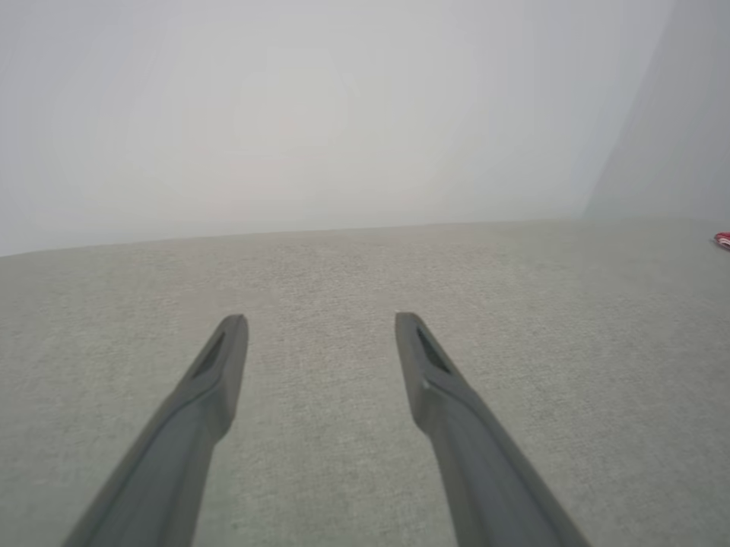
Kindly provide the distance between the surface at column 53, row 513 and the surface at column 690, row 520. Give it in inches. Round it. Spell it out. twelve inches
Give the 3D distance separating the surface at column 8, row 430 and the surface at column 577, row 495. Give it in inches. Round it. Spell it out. twelve inches
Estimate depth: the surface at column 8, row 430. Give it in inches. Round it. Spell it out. seven inches
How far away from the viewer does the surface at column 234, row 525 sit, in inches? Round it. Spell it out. seven inches
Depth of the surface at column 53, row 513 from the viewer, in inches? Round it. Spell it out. six inches
